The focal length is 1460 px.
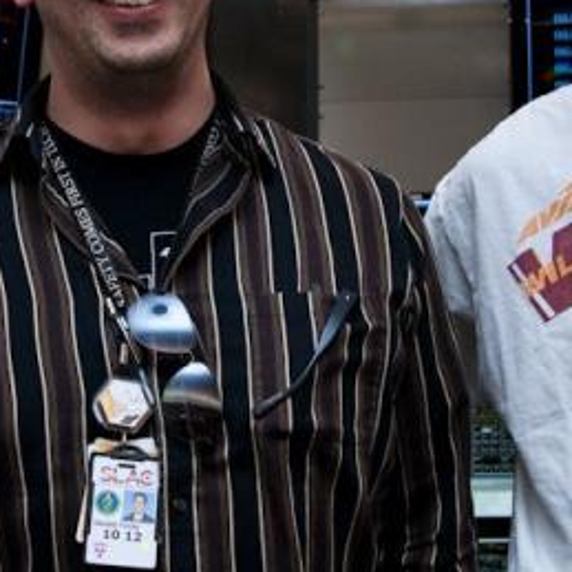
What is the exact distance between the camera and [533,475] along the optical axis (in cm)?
165

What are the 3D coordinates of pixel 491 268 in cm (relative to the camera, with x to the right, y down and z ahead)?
(25, -2, 177)

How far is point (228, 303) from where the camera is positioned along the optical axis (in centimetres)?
151

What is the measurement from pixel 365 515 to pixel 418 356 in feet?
0.68

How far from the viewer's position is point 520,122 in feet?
6.06

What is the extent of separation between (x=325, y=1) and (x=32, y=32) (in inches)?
37.9

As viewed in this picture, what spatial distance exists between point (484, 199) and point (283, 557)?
575 mm

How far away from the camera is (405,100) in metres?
4.47

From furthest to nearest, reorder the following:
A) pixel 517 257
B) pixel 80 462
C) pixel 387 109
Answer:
pixel 387 109 → pixel 517 257 → pixel 80 462

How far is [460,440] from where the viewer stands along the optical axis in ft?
5.48

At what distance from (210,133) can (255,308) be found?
0.77 feet

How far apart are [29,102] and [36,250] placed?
0.72 ft

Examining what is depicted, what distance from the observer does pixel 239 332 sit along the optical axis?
1495 millimetres

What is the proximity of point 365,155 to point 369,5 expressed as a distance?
2.29 ft

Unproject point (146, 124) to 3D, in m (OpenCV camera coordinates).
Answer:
(-0.15, -0.18, 1.60)

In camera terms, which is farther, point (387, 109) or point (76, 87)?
point (387, 109)

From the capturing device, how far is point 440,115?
4649 millimetres

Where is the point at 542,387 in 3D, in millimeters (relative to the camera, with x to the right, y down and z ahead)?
(287, 114, 1658)

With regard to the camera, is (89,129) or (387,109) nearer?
(89,129)

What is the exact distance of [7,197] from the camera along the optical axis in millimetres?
1562

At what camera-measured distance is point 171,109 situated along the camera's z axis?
1.61 metres

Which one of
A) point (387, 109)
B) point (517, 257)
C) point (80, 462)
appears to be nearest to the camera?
point (80, 462)

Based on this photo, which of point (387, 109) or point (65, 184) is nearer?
point (65, 184)
